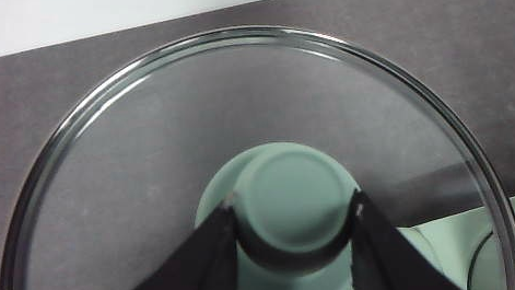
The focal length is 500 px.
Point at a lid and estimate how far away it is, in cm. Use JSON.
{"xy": [179, 125], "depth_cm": 49.4}
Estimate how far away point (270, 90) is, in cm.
49.8
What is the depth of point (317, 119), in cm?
50.0
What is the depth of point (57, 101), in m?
0.531
